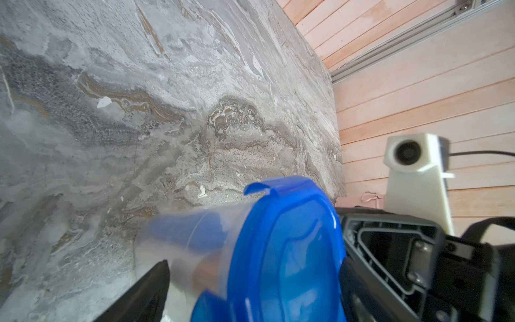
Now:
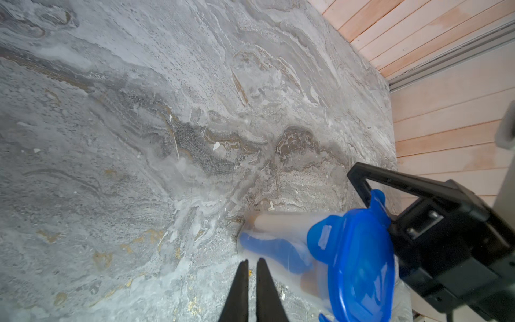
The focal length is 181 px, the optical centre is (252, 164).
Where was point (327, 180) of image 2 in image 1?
[275, 162]
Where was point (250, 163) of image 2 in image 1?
[167, 133]
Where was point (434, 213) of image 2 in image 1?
moved
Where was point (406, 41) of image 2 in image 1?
[344, 32]
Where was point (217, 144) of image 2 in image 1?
[106, 100]
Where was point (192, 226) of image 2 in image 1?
[47, 228]
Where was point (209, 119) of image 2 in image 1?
[90, 60]
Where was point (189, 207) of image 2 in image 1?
[39, 196]
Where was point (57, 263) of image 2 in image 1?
out of view
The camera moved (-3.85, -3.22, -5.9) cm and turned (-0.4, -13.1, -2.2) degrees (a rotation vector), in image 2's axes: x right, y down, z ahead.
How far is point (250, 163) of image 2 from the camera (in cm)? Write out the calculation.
Match in image 1: (167, 133)
Lens distortion: small
Without the rotation = (167, 133) rotated by (0.4, 13.1, 2.2) degrees = (214, 132)
Shift in x = 214 − 250 = -36 px
Pixels from centre = 214 − 252 = -38 px
Depth = (focal length × move right − pixels from centre × move ahead) ÷ shift = (181 × (-3.85) − (-38) × (-5.9)) ÷ (-36) = (-696.85 − 224.2) ÷ (-36) = -921.05 ÷ (-36) = 25.6 cm
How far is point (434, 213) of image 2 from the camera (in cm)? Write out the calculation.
Match in image 1: it moved, so can't triangulate
Estimated depth ≈ 13.6 cm
